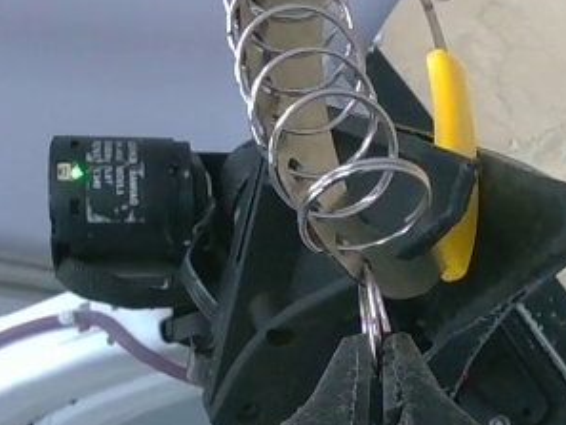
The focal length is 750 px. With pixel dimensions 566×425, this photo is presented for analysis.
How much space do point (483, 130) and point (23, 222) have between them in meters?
0.421

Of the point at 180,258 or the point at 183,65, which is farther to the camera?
the point at 183,65

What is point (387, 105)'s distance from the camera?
2.068ft

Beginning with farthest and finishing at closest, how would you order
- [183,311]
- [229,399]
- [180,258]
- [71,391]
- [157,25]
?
[157,25], [71,391], [183,311], [180,258], [229,399]

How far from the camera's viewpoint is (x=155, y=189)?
0.291 m

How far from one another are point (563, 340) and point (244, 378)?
29.6cm

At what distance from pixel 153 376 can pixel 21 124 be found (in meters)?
0.302

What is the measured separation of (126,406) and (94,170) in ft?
0.729

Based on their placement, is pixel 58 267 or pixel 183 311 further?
pixel 183 311

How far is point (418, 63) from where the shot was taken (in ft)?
1.988

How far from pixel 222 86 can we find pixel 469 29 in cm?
22.8

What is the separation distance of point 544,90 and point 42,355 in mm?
352

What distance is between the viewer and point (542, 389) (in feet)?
1.429

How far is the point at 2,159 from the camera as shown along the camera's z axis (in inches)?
26.10

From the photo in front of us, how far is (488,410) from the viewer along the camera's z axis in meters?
0.456

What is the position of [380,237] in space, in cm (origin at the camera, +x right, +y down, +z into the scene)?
(2.2, 0.6, 16.6)

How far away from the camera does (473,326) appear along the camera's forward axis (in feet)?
0.661

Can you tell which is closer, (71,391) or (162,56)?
(71,391)

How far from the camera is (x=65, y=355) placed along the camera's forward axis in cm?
41.6

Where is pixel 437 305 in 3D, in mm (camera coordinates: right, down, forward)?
(45, 27, 213)

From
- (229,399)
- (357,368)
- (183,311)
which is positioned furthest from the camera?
(183,311)

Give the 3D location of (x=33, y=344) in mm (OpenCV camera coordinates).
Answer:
(-137, 73, 432)

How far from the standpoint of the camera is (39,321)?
43.2cm
